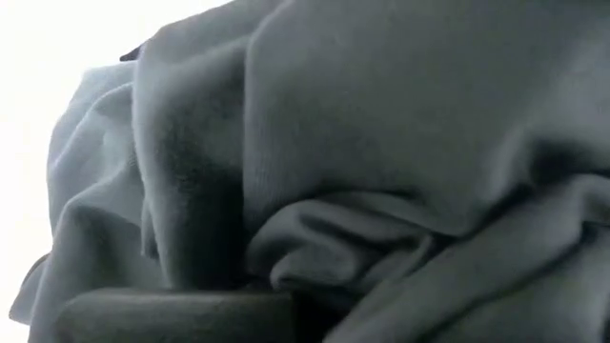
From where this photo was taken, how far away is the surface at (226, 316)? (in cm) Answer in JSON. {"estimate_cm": 3.6}
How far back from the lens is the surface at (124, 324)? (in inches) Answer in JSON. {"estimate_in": 1.4}
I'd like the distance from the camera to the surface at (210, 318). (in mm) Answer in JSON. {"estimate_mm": 36}
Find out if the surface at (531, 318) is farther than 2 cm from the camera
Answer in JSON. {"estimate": true}
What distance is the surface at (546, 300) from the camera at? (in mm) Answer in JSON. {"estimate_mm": 35}
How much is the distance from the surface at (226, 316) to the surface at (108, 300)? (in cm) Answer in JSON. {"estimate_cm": 1.4}
